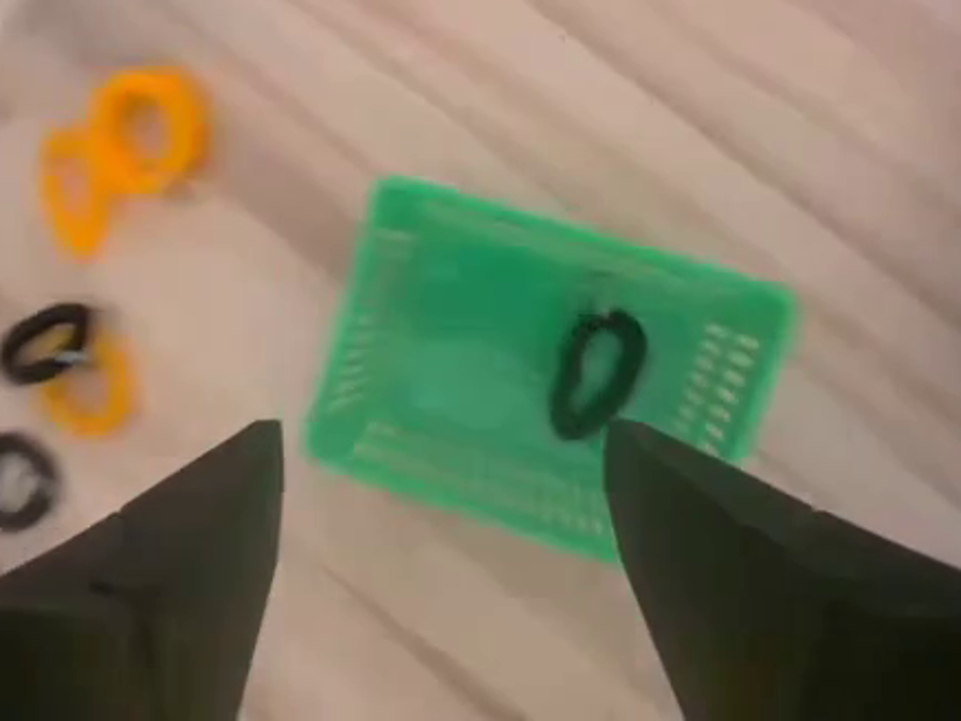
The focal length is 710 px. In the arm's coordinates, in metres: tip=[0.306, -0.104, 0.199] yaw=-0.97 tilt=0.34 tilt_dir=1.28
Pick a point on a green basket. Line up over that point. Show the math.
Green basket: at (480, 278)
Going straight down, the gripper lands at: (508, 329)
Offset right in the image ≈ -0.011 m
Offset up in the image ≈ 0.022 m
Image right, in the arm's axes = (cos(yaw), sin(yaw)) = (cos(-0.97), sin(-0.97)) = (0.565, -0.825)
Image up, in the arm's axes = (-sin(yaw), cos(yaw)) = (0.825, 0.565)
Move = offset right × image right + offset up × image up = -0.011 × (0.565, -0.825) + 0.022 × (0.825, 0.565) = (0.012, 0.022) m
Target = tip + move = (0.306, -0.104) + (0.012, 0.022) = (0.318, -0.082) m
Distance to move = √(0.012² + 0.022²) = 0.025 m
Already lined up (within 0.02 m)? 0.025 ≥ 0.02, so no
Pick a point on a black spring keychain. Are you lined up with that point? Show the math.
Black spring keychain: at (577, 420)
Going straight down, the gripper lands at: (508, 329)
Offset right in the image ≈ 0.031 m
Offset up in the image ≈ -0.037 m
Image right, in the arm's axes = (cos(yaw), sin(yaw)) = (cos(-0.97), sin(-0.97)) = (0.565, -0.825)
Image up, in the arm's axes = (-sin(yaw), cos(yaw)) = (0.825, 0.565)
Move = offset right × image right + offset up × image up = 0.031 × (0.565, -0.825) + (-0.037) × (0.825, 0.565) = (-0.013, -0.046) m
Target = tip + move = (0.306, -0.104) + (-0.013, -0.046) = (0.293, -0.150) m
Distance to move = √((-0.013)² + (-0.046)²) = 0.048 m
Lined up (within 0.02 m)? 0.048 ≥ 0.02, so no
